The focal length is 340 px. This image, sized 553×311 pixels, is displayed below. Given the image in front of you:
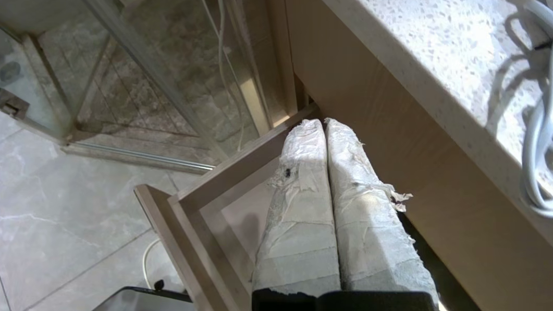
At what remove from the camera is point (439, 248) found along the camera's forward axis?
0.504 metres

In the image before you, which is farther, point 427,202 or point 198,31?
point 198,31

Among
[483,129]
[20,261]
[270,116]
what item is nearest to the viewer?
[483,129]

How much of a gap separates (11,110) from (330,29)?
0.936 meters

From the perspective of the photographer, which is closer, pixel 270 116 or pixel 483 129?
pixel 483 129

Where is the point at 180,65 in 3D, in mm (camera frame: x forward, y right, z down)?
(1219, -342, -322)

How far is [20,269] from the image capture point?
1065mm

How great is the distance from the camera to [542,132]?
0.180 meters

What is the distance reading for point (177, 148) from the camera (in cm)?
109.7

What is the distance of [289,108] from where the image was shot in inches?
33.49

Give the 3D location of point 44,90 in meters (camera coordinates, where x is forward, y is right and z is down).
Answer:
(1.208, -0.807, -0.227)

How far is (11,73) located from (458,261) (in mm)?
1582

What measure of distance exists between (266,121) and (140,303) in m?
0.518

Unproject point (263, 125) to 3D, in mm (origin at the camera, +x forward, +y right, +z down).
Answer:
(922, -36, -82)

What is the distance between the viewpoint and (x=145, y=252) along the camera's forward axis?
3.401 feet

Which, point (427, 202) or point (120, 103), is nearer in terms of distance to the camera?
point (427, 202)

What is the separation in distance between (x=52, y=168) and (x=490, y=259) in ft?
4.165

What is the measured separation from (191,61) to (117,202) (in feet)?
1.770

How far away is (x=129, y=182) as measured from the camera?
3.663 ft

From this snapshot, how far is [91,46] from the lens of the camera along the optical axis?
128.9 centimetres

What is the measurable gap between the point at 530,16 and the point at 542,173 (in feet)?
0.406

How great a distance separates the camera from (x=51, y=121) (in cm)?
107.6

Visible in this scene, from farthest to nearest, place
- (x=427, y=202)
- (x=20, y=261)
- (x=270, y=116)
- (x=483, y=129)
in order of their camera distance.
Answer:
1. (x=20, y=261)
2. (x=270, y=116)
3. (x=427, y=202)
4. (x=483, y=129)
